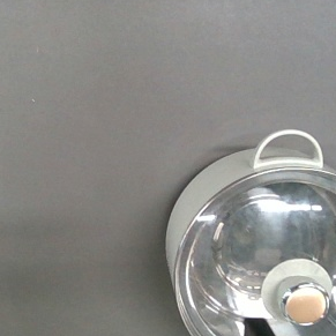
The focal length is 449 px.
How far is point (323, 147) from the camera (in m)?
0.575
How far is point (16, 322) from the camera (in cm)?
63.2
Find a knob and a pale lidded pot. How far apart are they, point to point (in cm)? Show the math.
Knob: pixel (301, 301), depth ≈ 41.4 cm
Pale lidded pot: pixel (284, 267), depth ≈ 43.5 cm
Gap in the image plane ≈ 2.9 cm
Depth gap = 43.5 - 41.4 = 2.1 cm
Distance = sqrt(gap in the image plane^2 + depth gap^2) = sqrt(2.9^2 + 2.1^2) = 3.6 cm
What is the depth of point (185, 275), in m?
0.478
